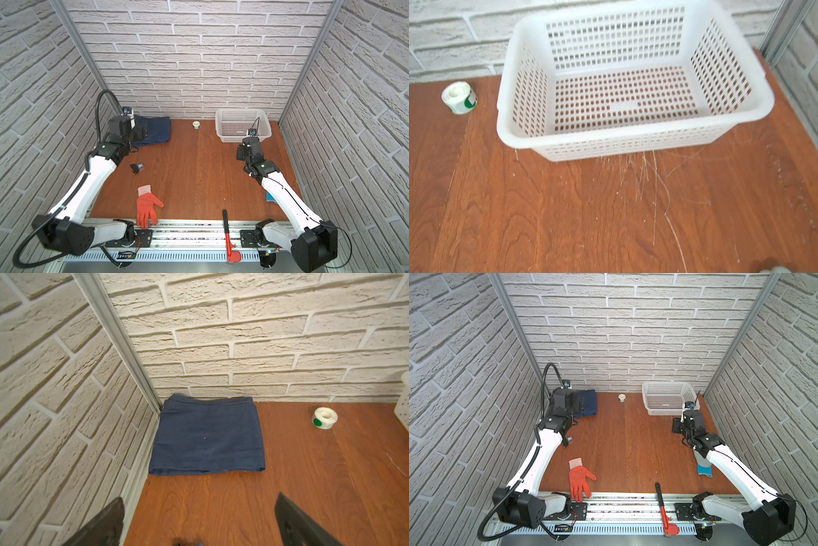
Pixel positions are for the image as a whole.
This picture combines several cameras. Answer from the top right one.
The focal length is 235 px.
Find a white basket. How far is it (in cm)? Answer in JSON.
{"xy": [630, 132], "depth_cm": 27.8}
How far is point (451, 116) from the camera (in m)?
0.45
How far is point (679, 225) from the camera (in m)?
0.33
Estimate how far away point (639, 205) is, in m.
0.34
